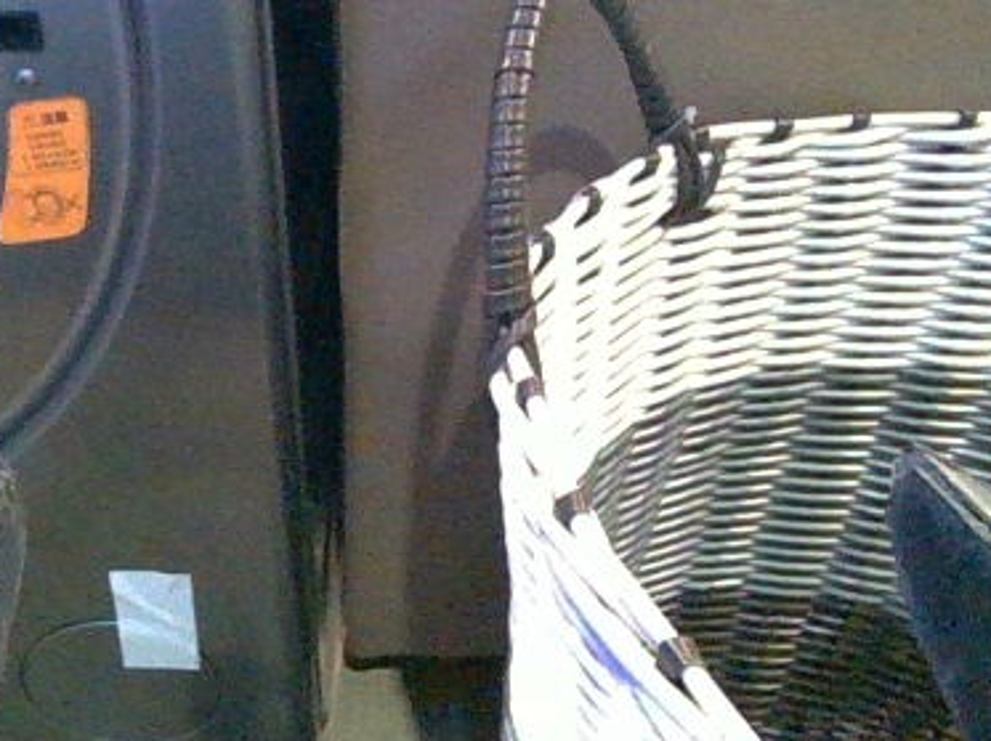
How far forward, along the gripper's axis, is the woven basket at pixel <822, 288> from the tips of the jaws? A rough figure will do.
29cm.
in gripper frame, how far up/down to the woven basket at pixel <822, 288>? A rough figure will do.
16cm down.
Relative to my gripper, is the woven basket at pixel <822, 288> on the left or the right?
Right.
